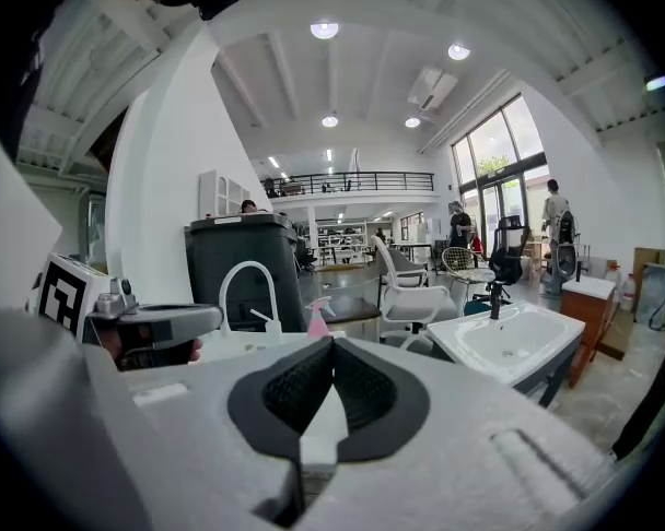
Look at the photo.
### At what distance from the camera does the spot at pixel <421, 184> appear (meters)? Answer in a sentence.
It's 5.55 m away.

### In this image, is the bottle at pixel <317, 315> over 0.4 m away from the camera? Yes or no?
Yes

### Need the farther of the spot at pixel <412, 291> and the spot at pixel <339, 145> from the camera. Answer in a sentence.
I'd go with the spot at pixel <339, 145>.

